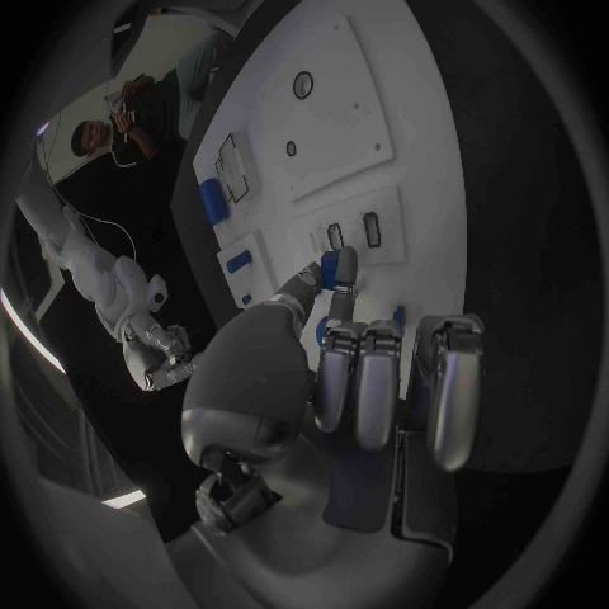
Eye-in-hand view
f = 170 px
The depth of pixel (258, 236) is 21.8 centimeters.
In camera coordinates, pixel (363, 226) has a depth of 13.1 centimeters.
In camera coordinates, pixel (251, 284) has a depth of 26.8 centimeters.
